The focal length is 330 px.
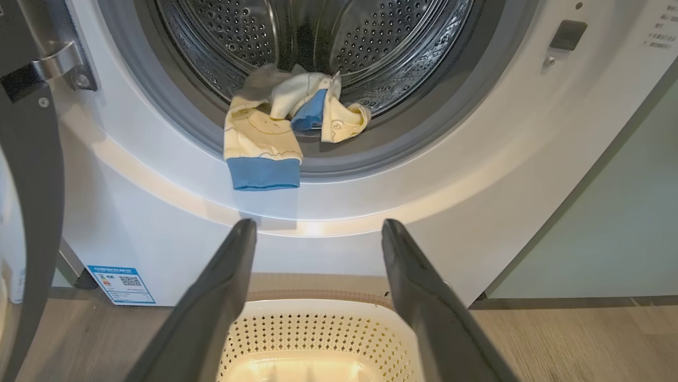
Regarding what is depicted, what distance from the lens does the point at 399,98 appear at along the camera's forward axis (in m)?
0.36

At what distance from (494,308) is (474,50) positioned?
0.52 metres

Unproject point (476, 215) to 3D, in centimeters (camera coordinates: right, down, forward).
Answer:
(16.1, 3.0, 39.0)

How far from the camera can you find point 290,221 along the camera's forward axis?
15.68 inches

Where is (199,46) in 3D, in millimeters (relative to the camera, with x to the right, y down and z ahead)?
(-146, -150, 324)

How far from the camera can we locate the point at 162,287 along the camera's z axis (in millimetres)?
467

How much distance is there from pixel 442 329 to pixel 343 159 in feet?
0.92

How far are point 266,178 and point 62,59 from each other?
0.19 metres

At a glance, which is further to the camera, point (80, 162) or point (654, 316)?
point (654, 316)

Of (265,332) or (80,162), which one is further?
(265,332)

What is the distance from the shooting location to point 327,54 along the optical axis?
0.35 m

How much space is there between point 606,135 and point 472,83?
15.0 centimetres

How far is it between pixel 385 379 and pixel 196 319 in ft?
1.64

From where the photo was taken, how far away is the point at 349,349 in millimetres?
515

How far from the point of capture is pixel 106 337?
494 mm

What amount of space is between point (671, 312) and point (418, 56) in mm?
817

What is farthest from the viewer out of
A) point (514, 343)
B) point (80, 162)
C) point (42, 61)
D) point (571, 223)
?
point (514, 343)

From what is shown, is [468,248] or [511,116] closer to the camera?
[511,116]

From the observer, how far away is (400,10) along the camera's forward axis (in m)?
0.30

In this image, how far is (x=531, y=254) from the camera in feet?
1.51

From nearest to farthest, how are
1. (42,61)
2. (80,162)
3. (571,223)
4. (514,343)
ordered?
(42,61), (80,162), (571,223), (514,343)

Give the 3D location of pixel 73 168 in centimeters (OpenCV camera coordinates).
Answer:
(-26.5, -2.2, 30.1)

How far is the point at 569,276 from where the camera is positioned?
0.52 metres
